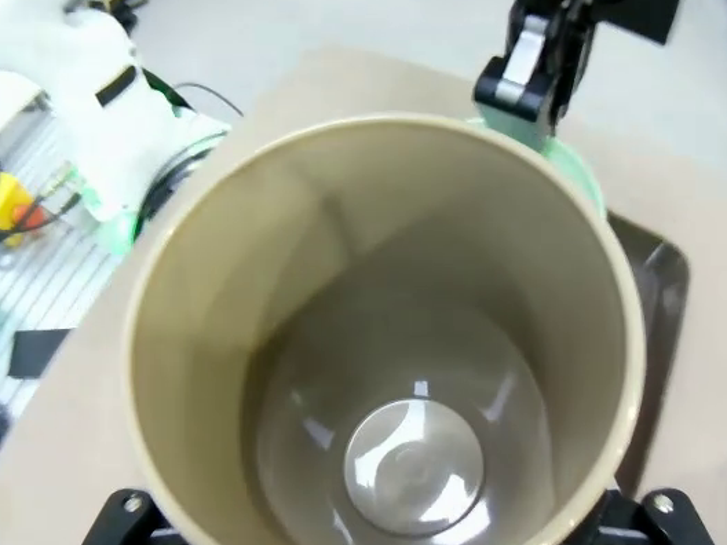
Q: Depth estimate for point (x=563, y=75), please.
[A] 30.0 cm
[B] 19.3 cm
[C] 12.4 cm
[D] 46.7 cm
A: [B] 19.3 cm
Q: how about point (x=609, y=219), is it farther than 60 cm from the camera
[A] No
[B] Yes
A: [A] No
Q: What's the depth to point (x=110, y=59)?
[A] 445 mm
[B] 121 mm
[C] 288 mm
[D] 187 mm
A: [A] 445 mm
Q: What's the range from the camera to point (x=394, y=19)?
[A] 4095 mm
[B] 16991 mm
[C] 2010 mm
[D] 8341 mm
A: [C] 2010 mm
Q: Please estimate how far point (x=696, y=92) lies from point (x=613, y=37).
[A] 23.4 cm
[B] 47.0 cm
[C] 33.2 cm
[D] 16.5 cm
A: [B] 47.0 cm
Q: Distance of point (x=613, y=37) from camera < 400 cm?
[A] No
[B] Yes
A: [B] Yes
